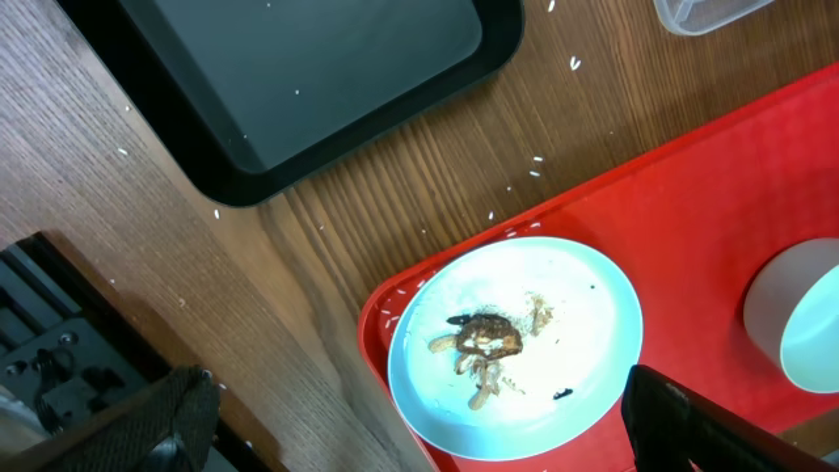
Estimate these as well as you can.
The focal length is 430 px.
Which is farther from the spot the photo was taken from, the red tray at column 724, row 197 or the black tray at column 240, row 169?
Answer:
the red tray
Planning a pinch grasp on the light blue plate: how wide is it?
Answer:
roughly 18.3 cm
